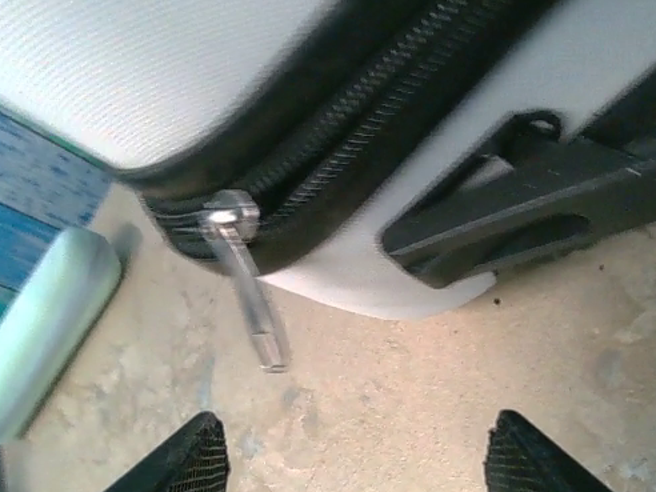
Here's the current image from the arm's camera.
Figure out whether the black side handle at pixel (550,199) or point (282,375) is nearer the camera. The black side handle at pixel (550,199).
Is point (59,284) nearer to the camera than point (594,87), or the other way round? Point (594,87).
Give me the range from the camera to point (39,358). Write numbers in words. Thirty-nine centimetres.
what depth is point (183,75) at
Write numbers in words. Ten centimetres.
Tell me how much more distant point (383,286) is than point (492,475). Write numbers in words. Five centimetres.
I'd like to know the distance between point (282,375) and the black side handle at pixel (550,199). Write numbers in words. Seventeen centimetres.
